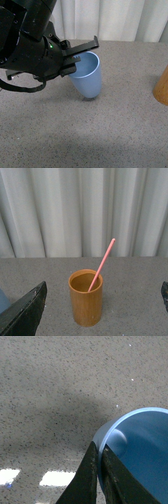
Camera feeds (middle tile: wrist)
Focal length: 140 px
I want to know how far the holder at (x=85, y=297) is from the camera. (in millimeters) 305 mm.
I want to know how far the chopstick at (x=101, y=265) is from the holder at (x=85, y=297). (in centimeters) 8.1 cm.
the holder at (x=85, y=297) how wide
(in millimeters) 75 mm.
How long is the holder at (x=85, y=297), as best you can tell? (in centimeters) 14.6 cm.
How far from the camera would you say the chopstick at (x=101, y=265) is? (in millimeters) 330 mm.
